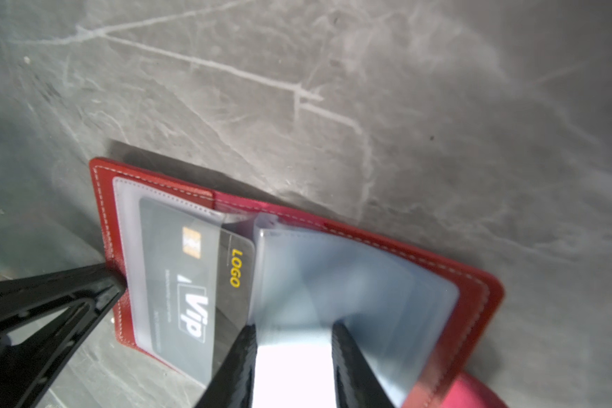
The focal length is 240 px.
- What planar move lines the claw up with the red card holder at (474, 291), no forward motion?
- Just 5.8 cm right and 3.1 cm up.
